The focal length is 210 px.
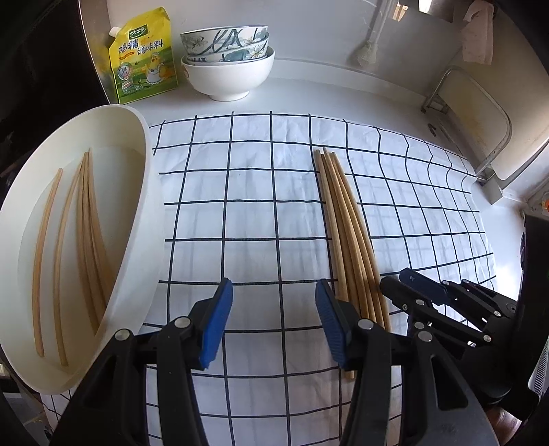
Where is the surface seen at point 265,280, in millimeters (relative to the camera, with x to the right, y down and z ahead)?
(-7, 41, 167)

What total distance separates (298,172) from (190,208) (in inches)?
4.59

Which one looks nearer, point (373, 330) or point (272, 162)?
point (373, 330)

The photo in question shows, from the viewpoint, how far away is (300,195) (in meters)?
0.205

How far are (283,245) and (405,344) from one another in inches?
5.10

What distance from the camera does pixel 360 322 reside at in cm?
7.5

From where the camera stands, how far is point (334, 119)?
22.8cm

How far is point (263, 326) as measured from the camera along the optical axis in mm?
151

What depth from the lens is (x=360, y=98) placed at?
1.041ft

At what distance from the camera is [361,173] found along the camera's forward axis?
22.7 centimetres

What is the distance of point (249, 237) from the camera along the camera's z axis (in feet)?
0.595

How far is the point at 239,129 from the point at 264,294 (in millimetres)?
182

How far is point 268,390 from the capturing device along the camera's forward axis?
5.09 inches

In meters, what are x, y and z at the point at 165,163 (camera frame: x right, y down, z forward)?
(-0.123, -0.075, 0.206)

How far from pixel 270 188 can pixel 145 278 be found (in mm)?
140

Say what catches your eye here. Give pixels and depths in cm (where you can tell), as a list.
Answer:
- yellow-green seasoning pouch [144, 58]
- large white plastic basin [137, 220]: 9.5 cm

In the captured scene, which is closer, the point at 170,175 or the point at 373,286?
the point at 373,286

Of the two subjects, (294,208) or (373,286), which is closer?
(373,286)
